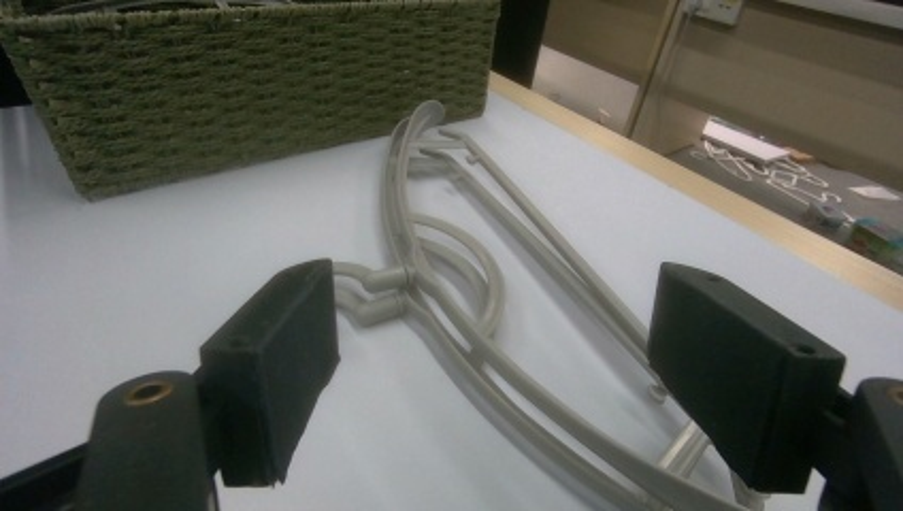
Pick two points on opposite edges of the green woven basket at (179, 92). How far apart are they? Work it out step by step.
True span ≈ 37.2 cm
Edge pixels: (33, 99), (484, 99)
Span in pixels = 484 − 33 = 451 px
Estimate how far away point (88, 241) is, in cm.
30.2
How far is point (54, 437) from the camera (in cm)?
20.3
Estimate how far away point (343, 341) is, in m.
0.257
